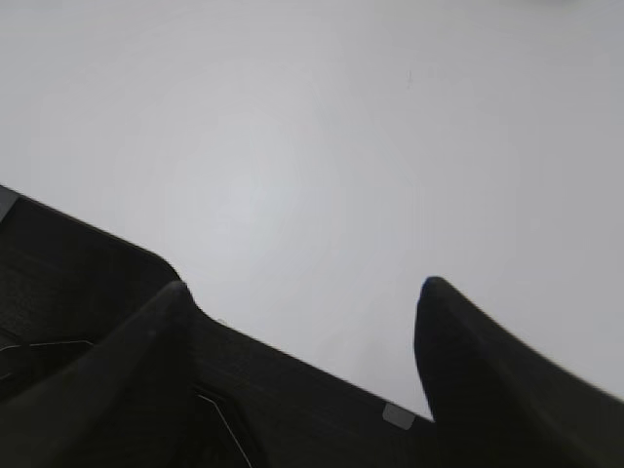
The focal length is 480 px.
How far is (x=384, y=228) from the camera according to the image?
0.338 m

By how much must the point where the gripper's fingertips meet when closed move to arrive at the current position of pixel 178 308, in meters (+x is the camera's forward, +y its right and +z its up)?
(-0.018, -0.028, 0.006)

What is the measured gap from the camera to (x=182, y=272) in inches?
12.74

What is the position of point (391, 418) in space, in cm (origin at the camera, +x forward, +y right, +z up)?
(92.6, 14.9, -39.0)

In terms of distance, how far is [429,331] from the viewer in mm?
111

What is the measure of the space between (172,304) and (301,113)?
0.939 ft

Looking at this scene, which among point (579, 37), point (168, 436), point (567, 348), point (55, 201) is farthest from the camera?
point (579, 37)

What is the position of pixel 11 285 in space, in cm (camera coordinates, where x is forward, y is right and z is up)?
(97.8, -61.4, -14.0)

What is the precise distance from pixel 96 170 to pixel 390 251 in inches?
8.62

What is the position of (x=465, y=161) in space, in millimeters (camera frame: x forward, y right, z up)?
(359, 113, 41)

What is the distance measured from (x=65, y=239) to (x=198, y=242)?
82.1 centimetres

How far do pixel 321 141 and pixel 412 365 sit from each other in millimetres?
171

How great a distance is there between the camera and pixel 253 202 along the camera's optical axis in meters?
0.343

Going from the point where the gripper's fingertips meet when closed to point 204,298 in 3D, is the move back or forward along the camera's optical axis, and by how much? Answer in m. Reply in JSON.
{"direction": "forward", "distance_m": 0.197}

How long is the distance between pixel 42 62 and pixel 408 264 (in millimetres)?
321

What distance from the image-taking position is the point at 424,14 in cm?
40.8

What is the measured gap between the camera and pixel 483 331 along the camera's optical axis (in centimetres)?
9.2

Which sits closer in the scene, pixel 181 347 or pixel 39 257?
pixel 181 347

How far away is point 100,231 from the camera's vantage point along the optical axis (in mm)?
335

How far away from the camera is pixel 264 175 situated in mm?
351

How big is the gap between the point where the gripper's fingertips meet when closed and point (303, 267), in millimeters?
206

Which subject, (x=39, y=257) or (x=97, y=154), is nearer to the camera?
(x=97, y=154)

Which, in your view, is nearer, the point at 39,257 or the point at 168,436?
the point at 168,436

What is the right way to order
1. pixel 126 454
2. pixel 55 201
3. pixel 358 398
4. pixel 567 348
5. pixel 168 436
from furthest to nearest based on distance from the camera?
1. pixel 358 398
2. pixel 55 201
3. pixel 567 348
4. pixel 168 436
5. pixel 126 454

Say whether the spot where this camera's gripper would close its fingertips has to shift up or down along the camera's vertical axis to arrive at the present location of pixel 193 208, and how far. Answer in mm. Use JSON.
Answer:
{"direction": "up", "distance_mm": 31}

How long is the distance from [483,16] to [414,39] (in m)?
0.065

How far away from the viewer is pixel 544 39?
15.81 inches
